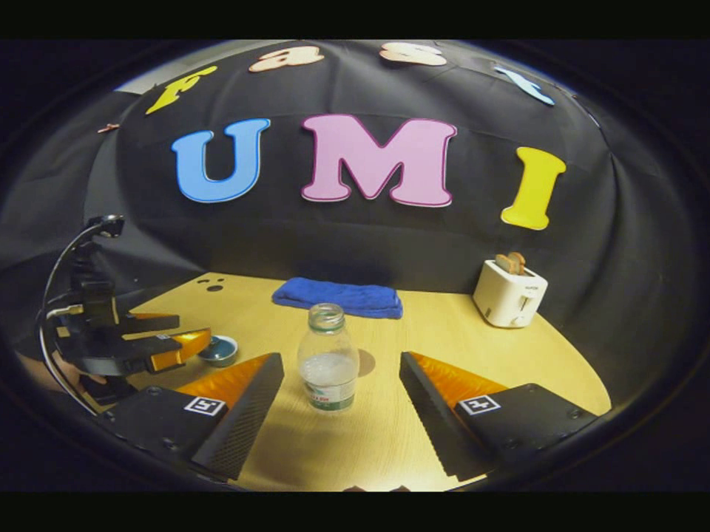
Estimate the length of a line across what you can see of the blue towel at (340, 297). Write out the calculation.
Actual size ~ 32.1 cm
Edge pixels: (276, 291), (401, 304)
Size in the image = sqrt((401 - 276)**2 + (304 - 291)**2) = 126 px
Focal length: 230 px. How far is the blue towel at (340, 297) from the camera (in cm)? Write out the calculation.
Distance from the camera = focal length * actual size / size in the image = 230 * 32.1 / 126 = 58.6 cm
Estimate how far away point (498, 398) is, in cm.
6.9
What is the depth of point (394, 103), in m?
0.406
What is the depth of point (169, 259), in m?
0.657
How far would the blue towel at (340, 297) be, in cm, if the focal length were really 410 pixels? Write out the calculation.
Distance from the camera = focal length * actual size / size in the image = 410 * 32.1 / 126 = 104.5 cm
